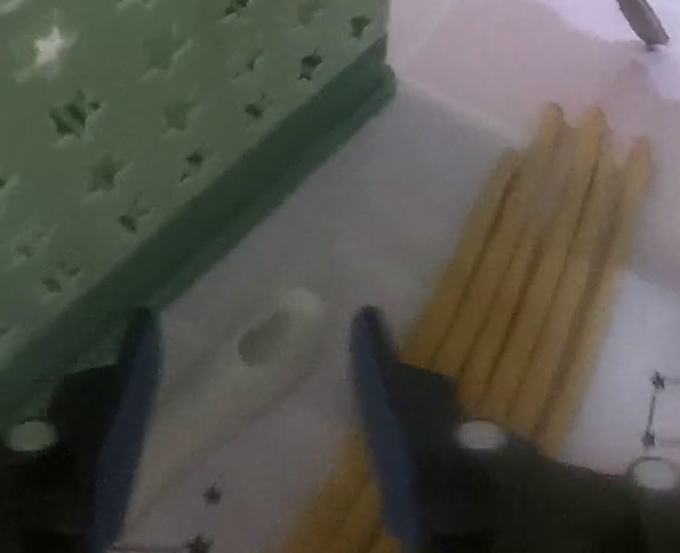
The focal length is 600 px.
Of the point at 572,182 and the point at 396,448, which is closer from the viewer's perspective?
the point at 396,448

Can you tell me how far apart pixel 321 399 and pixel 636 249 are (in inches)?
3.75

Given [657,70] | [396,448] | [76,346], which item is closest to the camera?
[396,448]

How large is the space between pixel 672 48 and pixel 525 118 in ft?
0.265

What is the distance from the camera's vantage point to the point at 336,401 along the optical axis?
136mm

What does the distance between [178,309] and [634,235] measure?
0.124 metres

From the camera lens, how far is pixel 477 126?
0.170 meters

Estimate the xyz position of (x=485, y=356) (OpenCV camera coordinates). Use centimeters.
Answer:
(3.4, 1.9, 13.7)

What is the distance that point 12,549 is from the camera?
0.061m

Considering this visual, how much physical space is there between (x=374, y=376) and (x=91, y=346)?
0.235 ft

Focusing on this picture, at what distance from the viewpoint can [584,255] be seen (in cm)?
14.8

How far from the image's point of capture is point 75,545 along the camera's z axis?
6.8cm

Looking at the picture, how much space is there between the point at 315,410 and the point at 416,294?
3.8 cm

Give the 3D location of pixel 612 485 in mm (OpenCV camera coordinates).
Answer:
(42, 33, 82)

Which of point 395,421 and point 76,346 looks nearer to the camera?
point 395,421

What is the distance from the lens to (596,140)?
0.540ft

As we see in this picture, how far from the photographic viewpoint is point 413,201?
0.521 ft

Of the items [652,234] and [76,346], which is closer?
[76,346]

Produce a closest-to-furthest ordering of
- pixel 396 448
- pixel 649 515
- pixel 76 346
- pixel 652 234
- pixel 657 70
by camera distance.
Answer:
pixel 649 515, pixel 396 448, pixel 76 346, pixel 652 234, pixel 657 70

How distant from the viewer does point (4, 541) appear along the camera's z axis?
0.062m

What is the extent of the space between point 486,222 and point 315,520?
8.3 centimetres

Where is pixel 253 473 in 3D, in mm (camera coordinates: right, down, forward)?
(-18, 44, 128)

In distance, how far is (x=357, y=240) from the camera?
0.153 meters
